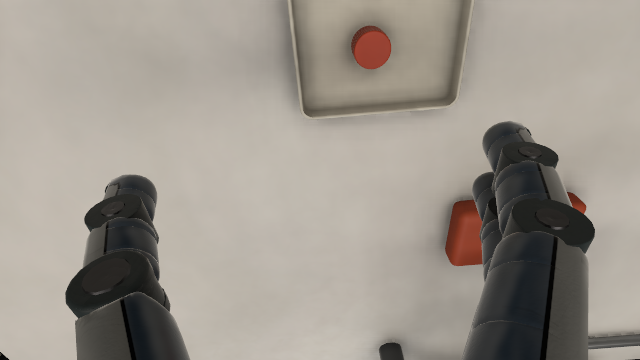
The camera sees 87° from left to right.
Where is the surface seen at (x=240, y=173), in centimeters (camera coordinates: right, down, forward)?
(-7.9, -0.6, 33.5)

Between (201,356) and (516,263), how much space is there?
57.3 cm

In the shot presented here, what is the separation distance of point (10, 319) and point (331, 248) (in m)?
0.448

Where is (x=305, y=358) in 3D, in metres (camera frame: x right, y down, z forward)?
(-0.023, 0.285, 0.537)

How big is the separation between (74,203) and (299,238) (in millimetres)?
238

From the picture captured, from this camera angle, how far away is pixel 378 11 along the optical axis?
251 millimetres

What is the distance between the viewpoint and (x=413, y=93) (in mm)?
288

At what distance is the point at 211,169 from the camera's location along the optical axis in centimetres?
33.1

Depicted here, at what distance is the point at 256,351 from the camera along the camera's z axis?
52.0 cm

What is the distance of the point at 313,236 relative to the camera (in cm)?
38.7

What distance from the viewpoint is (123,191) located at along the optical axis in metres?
0.106

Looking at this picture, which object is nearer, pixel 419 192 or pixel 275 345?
pixel 419 192

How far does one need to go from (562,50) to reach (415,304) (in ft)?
1.130

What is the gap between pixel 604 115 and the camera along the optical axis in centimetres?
31.3

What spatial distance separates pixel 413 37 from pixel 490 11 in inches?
2.42

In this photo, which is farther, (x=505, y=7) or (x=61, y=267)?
(x=61, y=267)

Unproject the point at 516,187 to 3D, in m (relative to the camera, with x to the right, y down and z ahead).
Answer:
(0.047, 0.002, 0.081)

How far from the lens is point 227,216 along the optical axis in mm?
366

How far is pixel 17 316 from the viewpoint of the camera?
1.479ft

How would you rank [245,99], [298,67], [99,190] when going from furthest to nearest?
[99,190] → [245,99] → [298,67]

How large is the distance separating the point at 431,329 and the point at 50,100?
538mm

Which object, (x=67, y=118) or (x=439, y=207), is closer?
(x=67, y=118)

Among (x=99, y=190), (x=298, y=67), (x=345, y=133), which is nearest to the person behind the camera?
(x=298, y=67)
